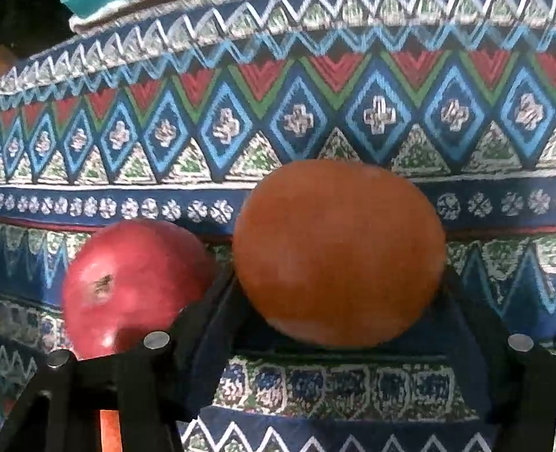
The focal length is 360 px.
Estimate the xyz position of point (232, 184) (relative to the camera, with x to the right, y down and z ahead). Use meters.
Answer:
(-0.022, -0.019, 0.169)

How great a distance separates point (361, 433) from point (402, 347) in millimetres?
42

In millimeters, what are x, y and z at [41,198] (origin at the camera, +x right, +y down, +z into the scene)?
(-159, -12, 202)

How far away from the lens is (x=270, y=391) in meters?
0.15

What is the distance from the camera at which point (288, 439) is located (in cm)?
14.1

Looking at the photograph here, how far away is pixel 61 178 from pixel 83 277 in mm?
118

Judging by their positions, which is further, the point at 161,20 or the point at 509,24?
the point at 161,20

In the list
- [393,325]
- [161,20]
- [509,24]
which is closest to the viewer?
[393,325]

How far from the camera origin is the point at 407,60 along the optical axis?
0.14 m

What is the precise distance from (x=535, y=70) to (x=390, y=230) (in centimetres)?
11.5

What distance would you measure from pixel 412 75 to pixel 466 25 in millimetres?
38

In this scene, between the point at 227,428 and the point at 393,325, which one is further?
the point at 227,428

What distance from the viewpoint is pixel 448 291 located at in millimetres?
96

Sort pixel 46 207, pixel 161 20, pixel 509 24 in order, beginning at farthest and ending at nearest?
pixel 46 207
pixel 161 20
pixel 509 24

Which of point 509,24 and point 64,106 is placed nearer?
point 509,24

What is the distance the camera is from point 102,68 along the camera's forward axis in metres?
0.19

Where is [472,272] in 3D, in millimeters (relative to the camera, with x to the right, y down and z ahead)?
(79, 21, 132)

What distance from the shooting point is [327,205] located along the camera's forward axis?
0.318 ft

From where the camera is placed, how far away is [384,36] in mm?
139

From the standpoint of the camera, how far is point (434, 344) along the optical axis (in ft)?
0.43

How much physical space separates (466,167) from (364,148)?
46mm

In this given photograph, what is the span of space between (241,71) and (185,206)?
71 mm

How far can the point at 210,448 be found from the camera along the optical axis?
0.15 metres
